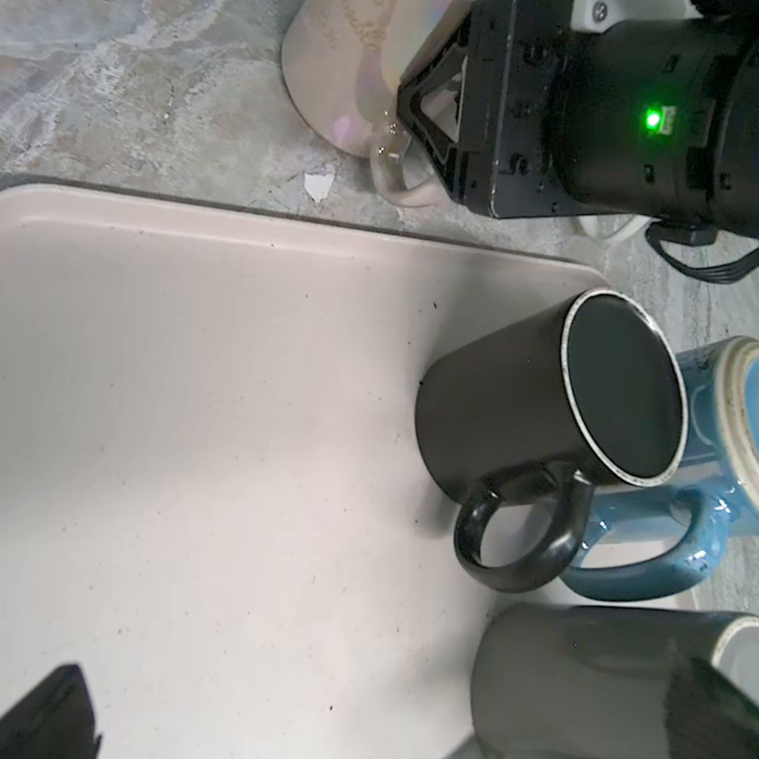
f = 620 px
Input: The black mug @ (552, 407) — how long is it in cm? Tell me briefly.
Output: Somewhere around 12.0 cm.
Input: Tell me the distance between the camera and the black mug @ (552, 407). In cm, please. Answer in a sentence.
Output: It's 24.9 cm away.
